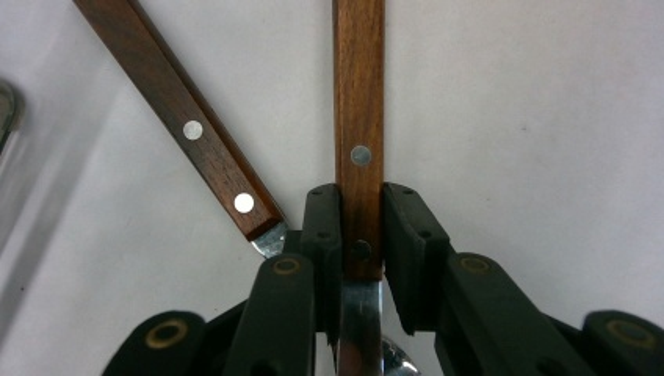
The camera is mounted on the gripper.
**what is distance of point (395, 35) to the camera**
11.1 cm

**Tell me if point (111, 71) is beyond 20 cm from the camera. Yes or no?**
no

**What's the camera's distance to point (328, 86)?**
11.1 cm

**Give me the range from the camera to point (350, 130).**
8.8 cm

**If you measured straight from point (262, 201) to point (350, 130) with a ruler, what would you get?**
3.5 cm

**Depth to point (262, 201), please.**
10.2 cm

**Compute the norm of the vector from point (395, 35) to point (407, 115).**
2.7 cm

**How far does point (407, 115) lie from the point of view of this shot?**
11.1 cm

